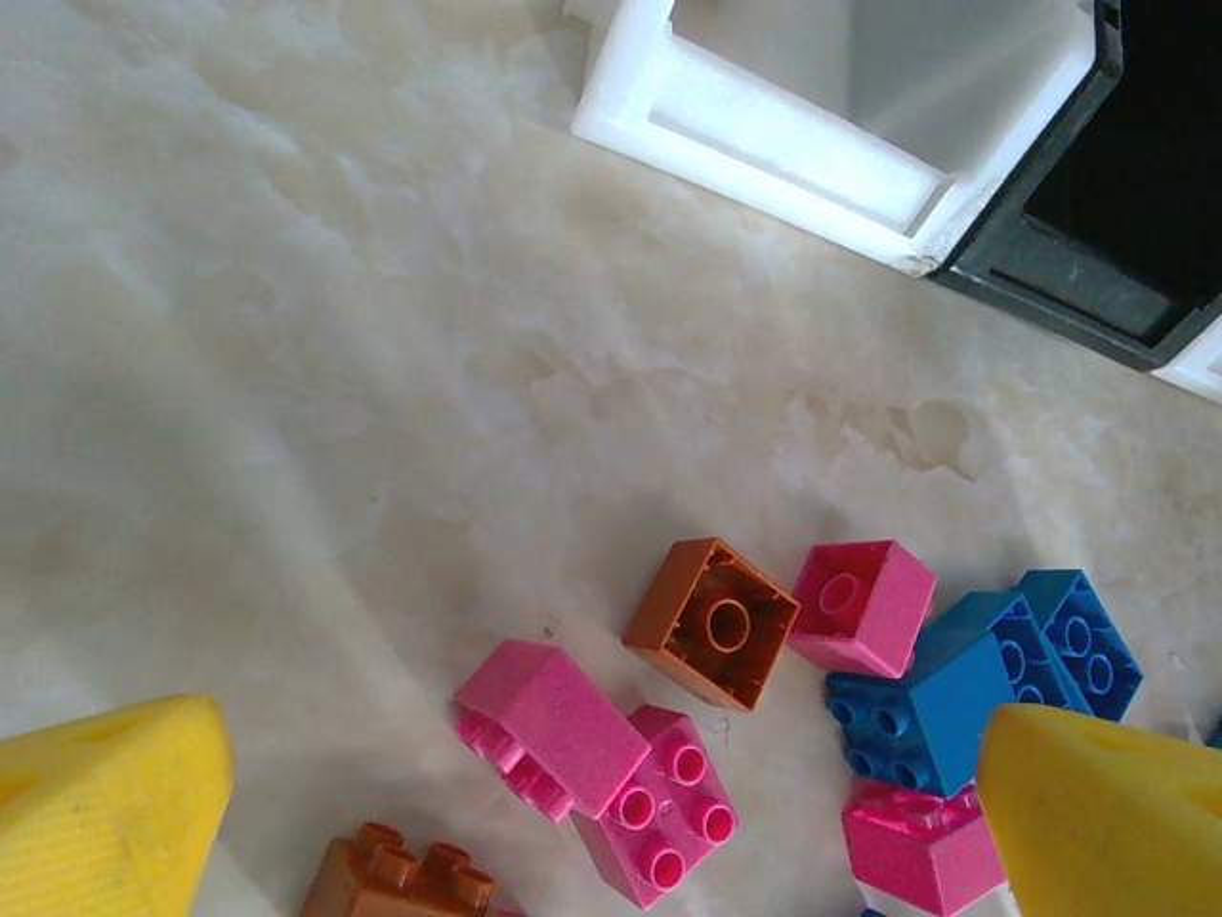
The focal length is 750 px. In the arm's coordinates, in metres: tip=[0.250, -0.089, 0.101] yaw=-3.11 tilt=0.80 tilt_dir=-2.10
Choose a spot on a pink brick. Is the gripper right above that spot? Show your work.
Pink brick: at (537, 717)
Spot straight below the gripper: (416, 682)
Offset right in the image ≈ 0.016 m
Offset up in the image ≈ -0.006 m
Image right, in the arm's axes = (cos(yaw), sin(yaw)) = (cos(-3.11), sin(-3.11)) = (-1.000, -0.032)
Image up, in the arm's axes = (-sin(yaw), cos(yaw)) = (0.032, -1.000)
Move = offset right × image right + offset up × image up = 0.016 × (-1.000, -0.032) + (-0.006) × (0.032, -1.000) = (-0.016, 0.005) m
Target = tip + move = (0.250, -0.089) + (-0.016, 0.005) = (0.234, -0.084) m
Distance to move = √((-0.016)² + 0.005²) = 0.017 m
Lined up (within 0.02 m)? 0.017 < 0.02, so yes
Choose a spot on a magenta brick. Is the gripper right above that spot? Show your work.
Magenta brick: at (673, 816)
Spot straight below the gripper: (416, 682)
Offset right in the image ≈ 0.056 m
Offset up in the image ≈ -0.031 m
Image right, in the arm's axes = (cos(yaw), sin(yaw)) = (cos(-3.11), sin(-3.11)) = (-1.000, -0.032)
Image up, in the arm's axes = (-sin(yaw), cos(yaw)) = (0.032, -1.000)
Move = offset right × image right + offset up × image up = 0.056 × (-1.000, -0.032) + (-0.031) × (0.032, -1.000) = (-0.057, 0.029) m
Target = tip + move = (0.250, -0.089) + (-0.057, 0.029) = (0.193, -0.060) m
Distance to move = √((-0.057)² + 0.029²) = 0.064 m
Lined up (within 0.02 m)? 0.064 ≥ 0.02, so no
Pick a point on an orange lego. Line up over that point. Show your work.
Orange lego: at (711, 621)
Spot straight below the gripper: (416, 682)
Offset right in the image ≈ 0.071 m
Offset up in the image ≈ 0.014 m
Image right, in the arm's axes = (cos(yaw), sin(yaw)) = (cos(-3.11), sin(-3.11)) = (-1.000, -0.032)
Image up, in the arm's axes = (-sin(yaw), cos(yaw)) = (0.032, -1.000)
Move = offset right × image right + offset up × image up = 0.071 × (-1.000, -0.032) + 0.014 × (0.032, -1.000) = (-0.071, -0.016) m
Target = tip + move = (0.250, -0.089) + (-0.071, -0.016) = (0.179, -0.105) m
Distance to move = √((-0.071)² + (-0.016)²) = 0.073 m
Lined up before moving (within 0.02 m)? 0.073 ≥ 0.02, so no
